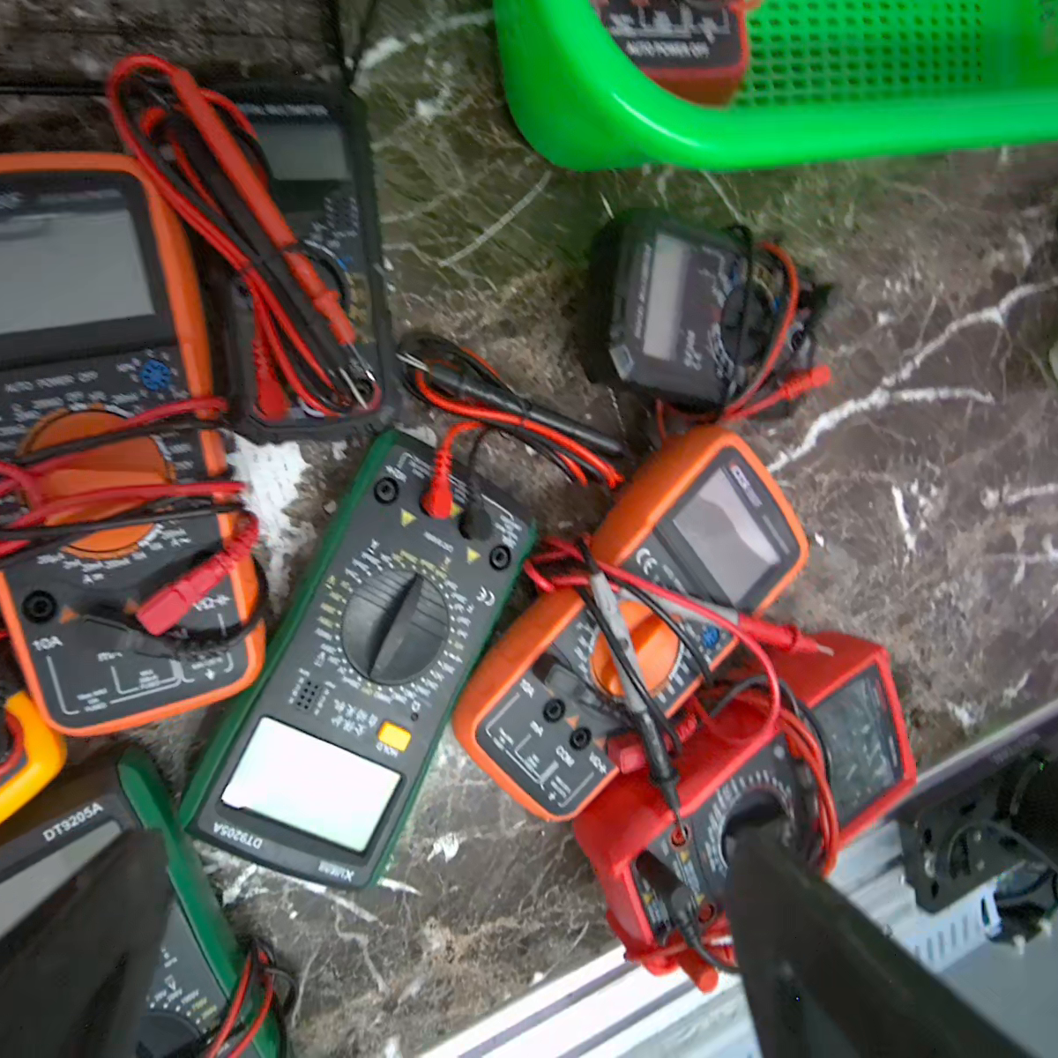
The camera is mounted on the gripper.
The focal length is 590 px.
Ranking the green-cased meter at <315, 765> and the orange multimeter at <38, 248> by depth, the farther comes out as the green-cased meter.
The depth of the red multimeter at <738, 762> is 260 mm.
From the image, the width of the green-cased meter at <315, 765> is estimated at 77 mm.
